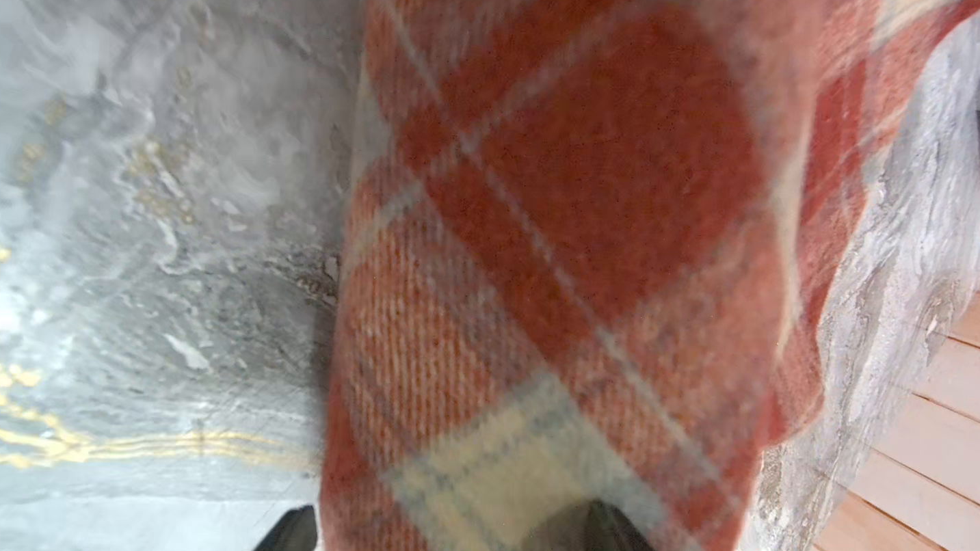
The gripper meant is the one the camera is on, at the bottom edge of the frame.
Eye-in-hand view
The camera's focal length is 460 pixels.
What is the Euclidean distance from the gripper fingertips to the cloth @ [502, 375]? Round it. Don't use digits.
Three centimetres

